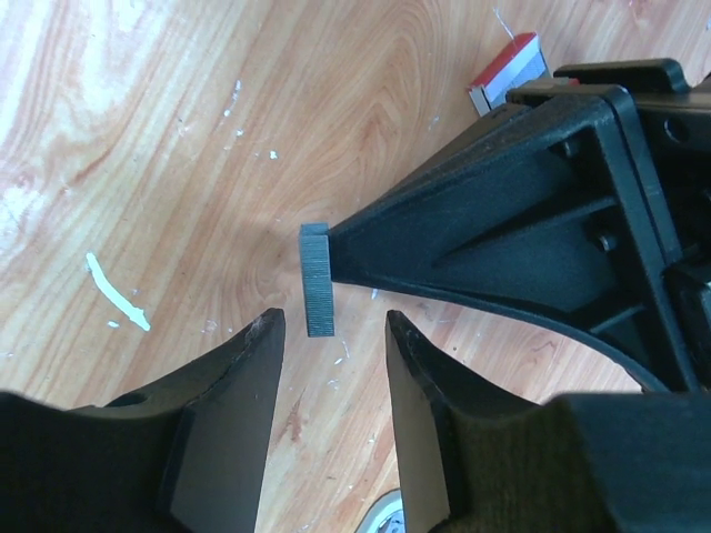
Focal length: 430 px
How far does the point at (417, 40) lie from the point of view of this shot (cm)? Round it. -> 17 centimetres
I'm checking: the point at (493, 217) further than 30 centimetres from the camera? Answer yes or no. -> no
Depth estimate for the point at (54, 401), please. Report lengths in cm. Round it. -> 15 centimetres
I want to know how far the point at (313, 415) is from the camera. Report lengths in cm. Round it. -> 21 centimetres
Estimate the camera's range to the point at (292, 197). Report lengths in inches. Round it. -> 7 inches
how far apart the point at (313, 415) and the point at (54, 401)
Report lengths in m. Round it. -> 0.11 metres
